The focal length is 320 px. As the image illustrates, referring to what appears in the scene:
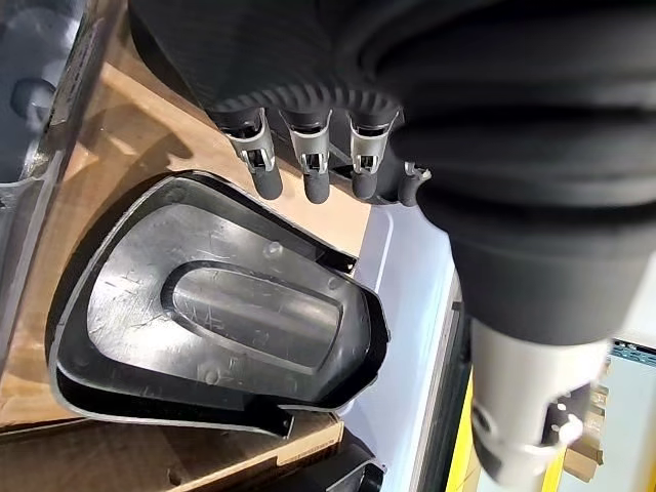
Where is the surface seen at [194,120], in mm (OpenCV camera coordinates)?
(-96, -98, 219)

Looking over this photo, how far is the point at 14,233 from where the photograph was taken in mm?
205

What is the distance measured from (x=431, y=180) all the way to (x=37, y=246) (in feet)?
0.716

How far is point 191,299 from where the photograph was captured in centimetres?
22.7

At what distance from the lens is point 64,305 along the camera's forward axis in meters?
0.151

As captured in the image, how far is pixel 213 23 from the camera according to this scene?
2.58 inches

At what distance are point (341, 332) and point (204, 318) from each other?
0.526 ft

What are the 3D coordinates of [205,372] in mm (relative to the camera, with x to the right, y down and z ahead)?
(-96, 80, 238)

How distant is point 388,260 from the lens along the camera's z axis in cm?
41.7

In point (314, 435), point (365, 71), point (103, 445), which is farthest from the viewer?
point (314, 435)

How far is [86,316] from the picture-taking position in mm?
184

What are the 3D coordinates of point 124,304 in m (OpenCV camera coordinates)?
(-0.129, 0.025, 0.198)

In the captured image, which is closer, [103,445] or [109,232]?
[109,232]

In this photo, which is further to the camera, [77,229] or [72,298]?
[77,229]

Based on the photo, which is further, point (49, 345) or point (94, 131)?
point (94, 131)

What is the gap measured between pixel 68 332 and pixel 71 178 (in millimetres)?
86

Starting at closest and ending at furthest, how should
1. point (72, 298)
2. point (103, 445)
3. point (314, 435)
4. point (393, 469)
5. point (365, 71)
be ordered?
point (365, 71), point (72, 298), point (103, 445), point (314, 435), point (393, 469)

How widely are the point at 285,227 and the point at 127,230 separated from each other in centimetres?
10.1

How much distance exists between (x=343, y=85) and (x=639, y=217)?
0.060 metres

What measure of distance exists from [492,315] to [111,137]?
0.223 m

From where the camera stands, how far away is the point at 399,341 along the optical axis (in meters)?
0.398

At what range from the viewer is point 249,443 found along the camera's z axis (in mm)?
261

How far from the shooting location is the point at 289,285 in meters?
0.286
